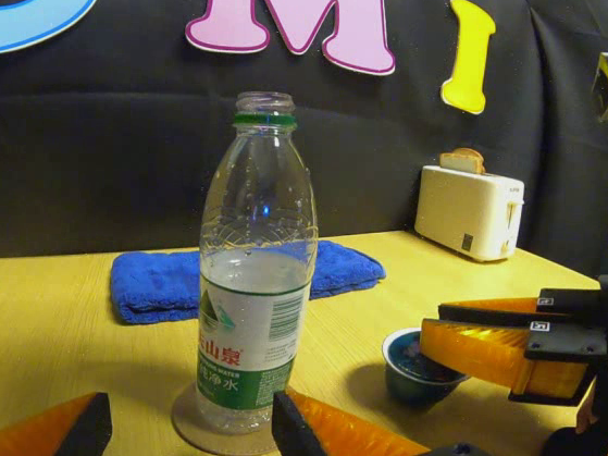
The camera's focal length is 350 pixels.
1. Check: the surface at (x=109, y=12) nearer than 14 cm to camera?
No.
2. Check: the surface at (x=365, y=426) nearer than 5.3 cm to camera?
No.
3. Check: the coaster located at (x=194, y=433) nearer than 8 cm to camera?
No.
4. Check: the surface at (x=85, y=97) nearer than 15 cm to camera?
No.
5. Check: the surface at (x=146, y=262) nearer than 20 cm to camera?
No.
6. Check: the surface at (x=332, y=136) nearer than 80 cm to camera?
Yes.
